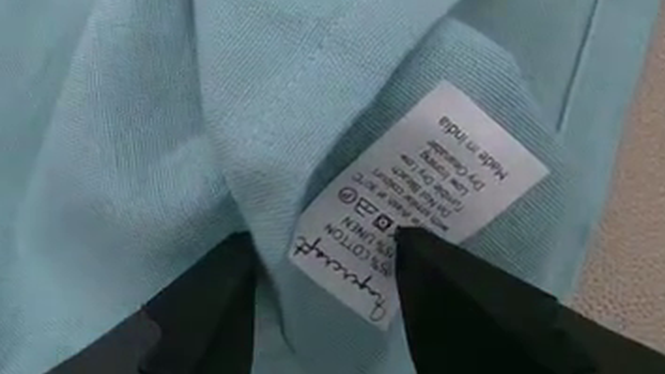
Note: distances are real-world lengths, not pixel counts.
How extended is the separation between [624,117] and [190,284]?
0.116 meters

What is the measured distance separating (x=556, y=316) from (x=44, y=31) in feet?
0.429

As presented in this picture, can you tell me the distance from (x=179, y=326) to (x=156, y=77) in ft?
0.243

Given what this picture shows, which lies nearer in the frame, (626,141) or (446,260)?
(446,260)

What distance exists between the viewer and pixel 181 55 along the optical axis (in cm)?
12.7

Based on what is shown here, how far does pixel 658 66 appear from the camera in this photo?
0.152 meters

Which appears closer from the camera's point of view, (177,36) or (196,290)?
(196,290)

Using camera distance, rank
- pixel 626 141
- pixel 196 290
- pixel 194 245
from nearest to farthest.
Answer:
pixel 196 290, pixel 194 245, pixel 626 141

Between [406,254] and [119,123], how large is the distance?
0.067 m

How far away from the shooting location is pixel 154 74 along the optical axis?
0.415ft

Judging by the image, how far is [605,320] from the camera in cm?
15.1

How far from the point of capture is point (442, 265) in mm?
89

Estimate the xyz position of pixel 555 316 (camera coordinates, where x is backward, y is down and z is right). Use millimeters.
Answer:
(-74, 15, 25)

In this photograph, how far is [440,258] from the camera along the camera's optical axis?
3.61 inches

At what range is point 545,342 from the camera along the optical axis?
0.221ft

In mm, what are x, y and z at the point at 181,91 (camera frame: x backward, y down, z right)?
(-127, -21, -33)

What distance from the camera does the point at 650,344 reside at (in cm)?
15.1

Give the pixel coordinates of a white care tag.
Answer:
(406, 190)
